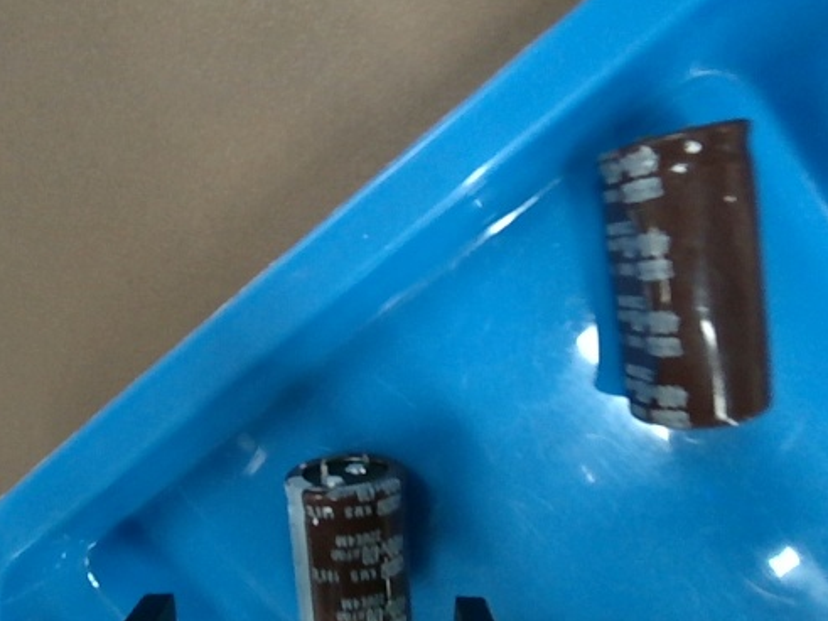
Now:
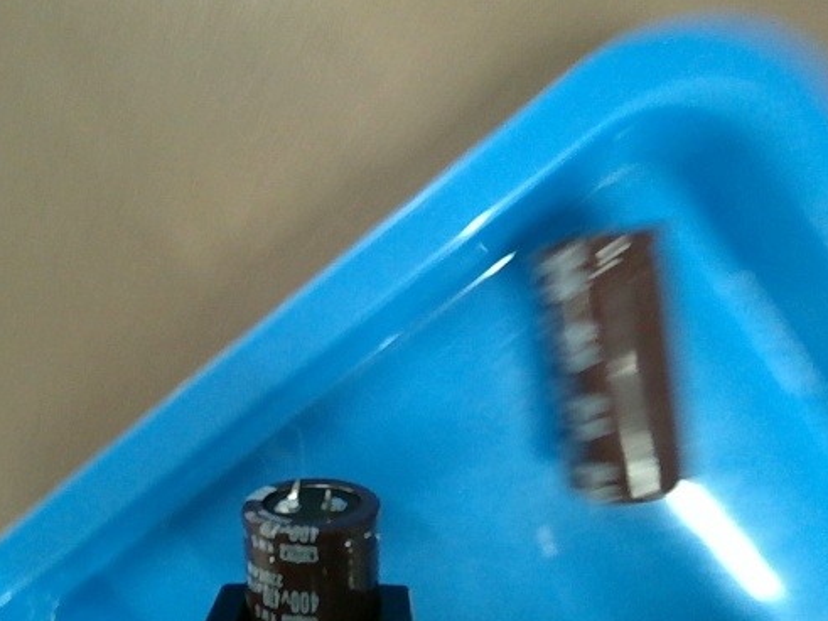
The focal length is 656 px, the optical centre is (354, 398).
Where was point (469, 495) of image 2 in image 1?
[522, 431]
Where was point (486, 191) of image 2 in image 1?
[552, 81]
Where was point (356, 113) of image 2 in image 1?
[403, 16]
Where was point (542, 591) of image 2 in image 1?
[599, 535]
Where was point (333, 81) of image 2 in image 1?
out of view
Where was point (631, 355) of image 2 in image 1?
[710, 265]
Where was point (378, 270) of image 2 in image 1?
[432, 173]
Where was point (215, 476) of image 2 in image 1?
[252, 413]
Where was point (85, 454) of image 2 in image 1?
[117, 392]
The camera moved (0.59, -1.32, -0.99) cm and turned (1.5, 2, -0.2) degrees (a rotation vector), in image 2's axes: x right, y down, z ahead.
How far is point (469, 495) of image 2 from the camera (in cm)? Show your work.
In image 1: (522, 431)
Lens distortion: small
Corrected for the turn = (522, 431) rotated by (-1.5, -2, 0.2) degrees = (498, 448)
Parallax in y = 448 - 495 = -47 px
Pixels from centre = 448 - 398 = 50 px
Depth = (focal length · move down - pixels from centre · move ahead) / parallax = (656 · (-1.32) - 50 · (-0.99)) / (-47) = (-865.92 - (-49.5)) / (-47) = -816.42 / (-47) = 17.4 cm
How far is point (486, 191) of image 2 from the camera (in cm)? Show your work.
In image 1: (552, 81)
Lens distortion: small
Corrected for the turn = (552, 81) rotated by (-1.5, -2, 0.2) degrees = (526, 106)
Parallax in y = 106 - 191 = -85 px
Pixels from centre = 106 - 398 = -292 px
Depth = (focal length · move down - pixels from centre · move ahead) / parallax = (656 · (-1.32) - (-292) · (-0.99)) / (-85) = (-865.92 - 289.08) / (-85) = -1155 / (-85) = 13.6 cm
